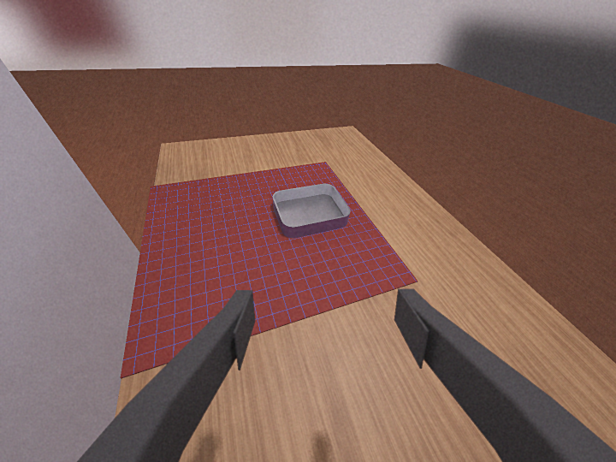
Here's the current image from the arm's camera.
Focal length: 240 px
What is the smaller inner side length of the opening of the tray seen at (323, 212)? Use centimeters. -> 10.1
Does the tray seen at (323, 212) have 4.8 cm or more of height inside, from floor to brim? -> no
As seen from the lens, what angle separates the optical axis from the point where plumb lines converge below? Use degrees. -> 44
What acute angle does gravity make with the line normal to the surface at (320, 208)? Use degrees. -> 0
